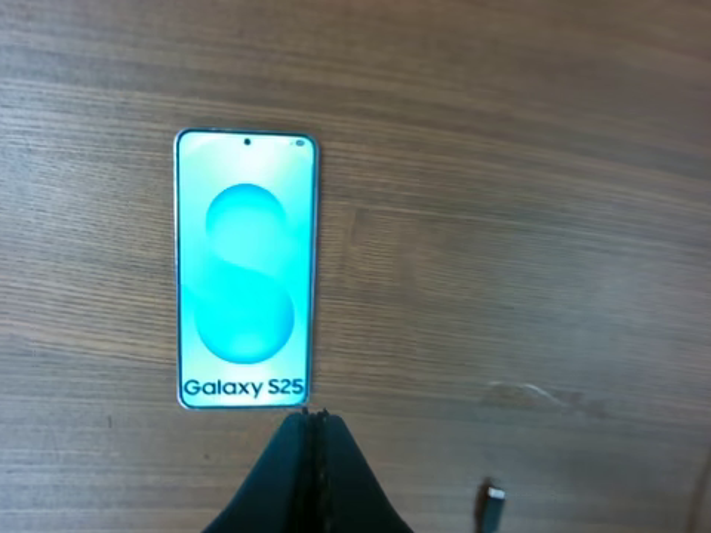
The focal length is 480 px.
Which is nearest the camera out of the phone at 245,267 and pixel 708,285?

phone at 245,267

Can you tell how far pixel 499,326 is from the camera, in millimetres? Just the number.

289

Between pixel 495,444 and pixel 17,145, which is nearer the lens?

pixel 17,145

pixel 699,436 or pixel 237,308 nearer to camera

pixel 237,308

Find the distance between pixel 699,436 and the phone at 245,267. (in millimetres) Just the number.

319

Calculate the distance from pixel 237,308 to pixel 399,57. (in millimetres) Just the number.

155

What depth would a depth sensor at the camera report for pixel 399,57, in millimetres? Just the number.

252

